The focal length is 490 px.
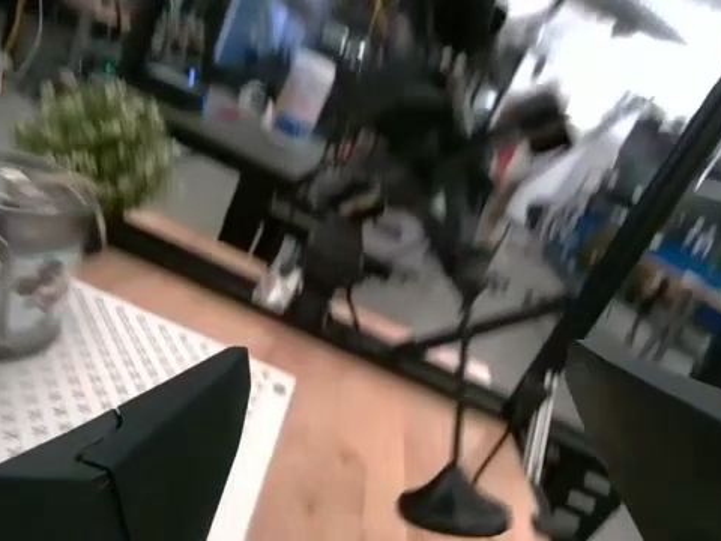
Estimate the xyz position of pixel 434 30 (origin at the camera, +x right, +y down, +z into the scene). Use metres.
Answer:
(0.050, -0.162, 0.329)

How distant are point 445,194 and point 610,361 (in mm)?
249

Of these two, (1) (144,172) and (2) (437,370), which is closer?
(1) (144,172)

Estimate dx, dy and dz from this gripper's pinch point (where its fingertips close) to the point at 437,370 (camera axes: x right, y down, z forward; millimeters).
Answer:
(116, 144, 686)

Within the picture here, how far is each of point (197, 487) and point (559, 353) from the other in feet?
2.380

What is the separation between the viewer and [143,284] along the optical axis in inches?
25.90

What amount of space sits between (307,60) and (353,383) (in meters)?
0.883

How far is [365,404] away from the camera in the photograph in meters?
0.642

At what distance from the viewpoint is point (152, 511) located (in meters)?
0.067

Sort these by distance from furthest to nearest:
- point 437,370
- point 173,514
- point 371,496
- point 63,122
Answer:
point 437,370 > point 63,122 > point 371,496 > point 173,514

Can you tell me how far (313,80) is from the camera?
1.237 metres

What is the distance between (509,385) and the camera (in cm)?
83.9

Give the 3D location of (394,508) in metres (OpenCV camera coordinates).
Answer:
(0.034, 0.243, 0.492)

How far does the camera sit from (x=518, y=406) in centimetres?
75.7

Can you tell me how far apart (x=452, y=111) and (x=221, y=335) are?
441 mm

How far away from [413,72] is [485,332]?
52.0 centimetres

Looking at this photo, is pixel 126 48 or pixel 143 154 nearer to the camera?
pixel 143 154

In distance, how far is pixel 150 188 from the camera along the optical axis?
61.9 centimetres

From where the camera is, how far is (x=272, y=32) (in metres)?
1.092

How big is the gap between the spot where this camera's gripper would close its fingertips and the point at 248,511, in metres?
0.179

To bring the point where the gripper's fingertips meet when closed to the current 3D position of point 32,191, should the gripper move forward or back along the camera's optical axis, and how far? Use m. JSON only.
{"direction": "forward", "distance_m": 0.133}

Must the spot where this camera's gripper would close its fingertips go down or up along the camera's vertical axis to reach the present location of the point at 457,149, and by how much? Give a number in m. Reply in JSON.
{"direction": "up", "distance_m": 0.101}

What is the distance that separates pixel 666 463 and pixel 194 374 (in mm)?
81

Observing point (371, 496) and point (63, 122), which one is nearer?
point (371, 496)

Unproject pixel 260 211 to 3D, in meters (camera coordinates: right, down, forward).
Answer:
(-0.222, -0.131, 1.079)

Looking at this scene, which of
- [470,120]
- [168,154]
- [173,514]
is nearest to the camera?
[173,514]

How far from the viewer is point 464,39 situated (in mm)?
329
